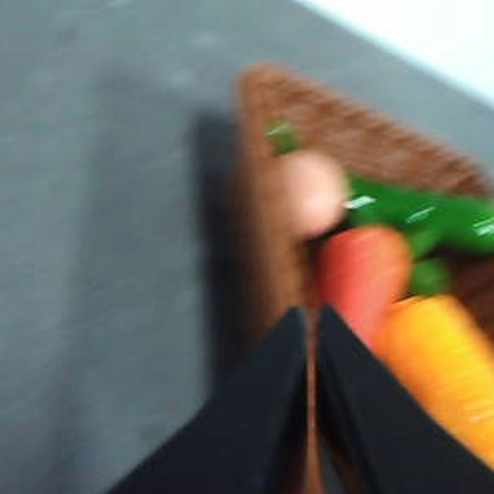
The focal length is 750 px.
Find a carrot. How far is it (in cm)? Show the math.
Location: (362, 276)
Endpoints: (321, 252), (396, 297)
Apparent size = sqrt((396 - 321)^2 + (297 - 252)^2) = 87 px
Real size: about 4.4 cm
Depth = focal length * real size / apparent size = 750 * 4.4 / 87 = 37.9 cm
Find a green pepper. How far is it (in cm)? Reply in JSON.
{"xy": [451, 220], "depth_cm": 43.4}
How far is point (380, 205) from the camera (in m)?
0.439
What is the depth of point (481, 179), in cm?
48.9
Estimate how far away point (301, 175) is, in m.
0.388
